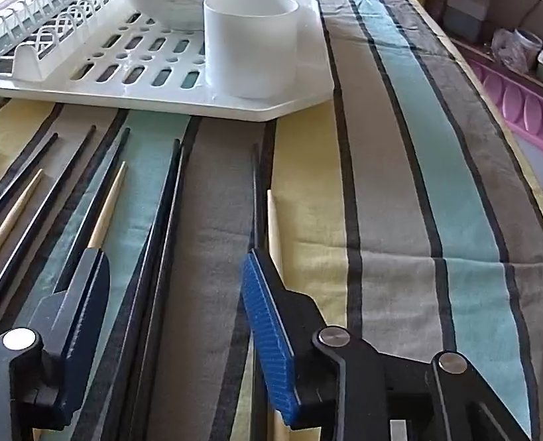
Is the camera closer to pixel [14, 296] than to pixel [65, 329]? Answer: no
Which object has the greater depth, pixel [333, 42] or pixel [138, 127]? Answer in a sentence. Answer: Depth comparison of pixel [333, 42] and pixel [138, 127]: the farther is pixel [333, 42].
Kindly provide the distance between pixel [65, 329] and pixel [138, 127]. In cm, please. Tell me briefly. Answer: Straight-line distance, pixel [65, 329] to pixel [138, 127]: 20.5 cm.
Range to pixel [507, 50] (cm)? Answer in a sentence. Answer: Measured from the camera, pixel [507, 50] is 123.2 cm away.
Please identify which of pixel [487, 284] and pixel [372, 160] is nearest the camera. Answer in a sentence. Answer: Between pixel [487, 284] and pixel [372, 160], the lens is nearest to pixel [487, 284].
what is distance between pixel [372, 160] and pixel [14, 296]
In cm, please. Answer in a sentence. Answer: A string stretched from pixel [372, 160] to pixel [14, 296] would measure 22.8 cm.
